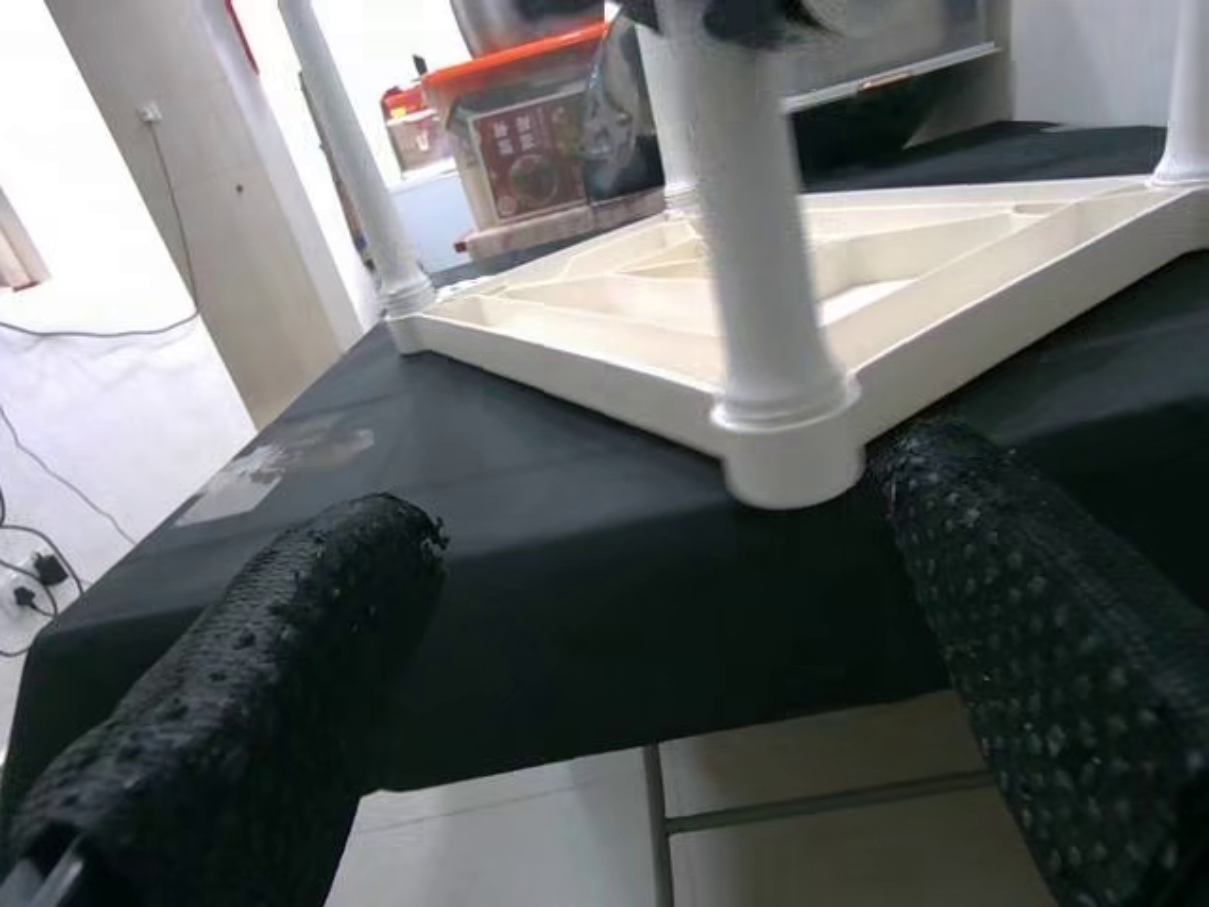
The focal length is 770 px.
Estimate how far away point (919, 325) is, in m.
0.380
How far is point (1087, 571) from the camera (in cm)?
6.7
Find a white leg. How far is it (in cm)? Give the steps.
Position in the image: (783, 414)
Edges: (737, 47), (799, 504)
Span in the image = √((799 - 737)² + (504 - 47)²) = 461 px
True span ≈ 16.2 cm
Depth = focal length × true span / span in the image = 770 × 16.2 / 461 = 27.1 cm
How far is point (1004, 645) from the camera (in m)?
0.073
